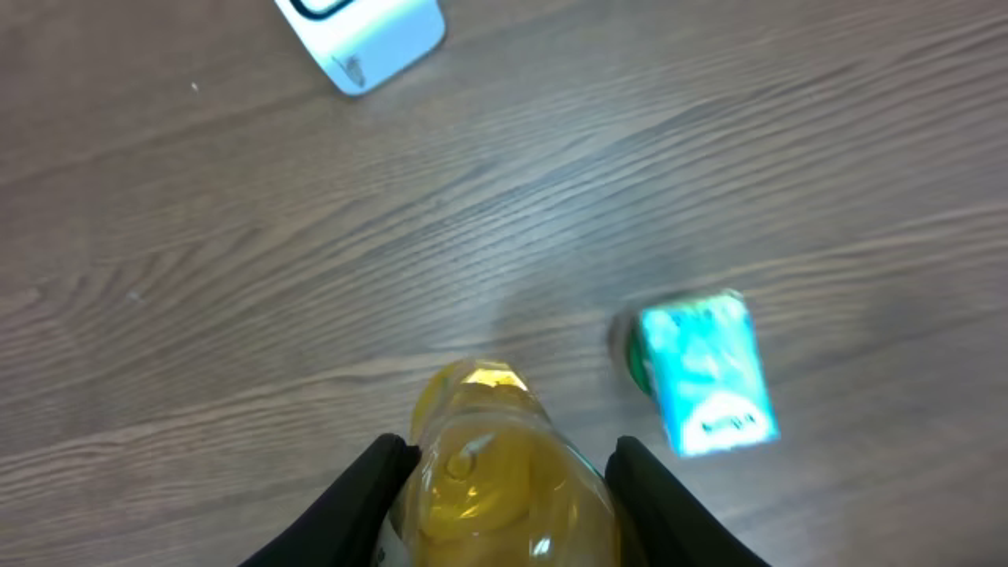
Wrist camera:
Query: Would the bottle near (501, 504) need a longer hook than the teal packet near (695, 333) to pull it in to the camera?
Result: no
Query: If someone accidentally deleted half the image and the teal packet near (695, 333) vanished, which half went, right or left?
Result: right
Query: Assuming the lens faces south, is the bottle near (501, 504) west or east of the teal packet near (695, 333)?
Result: east
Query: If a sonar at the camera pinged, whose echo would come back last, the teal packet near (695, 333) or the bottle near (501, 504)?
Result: the teal packet
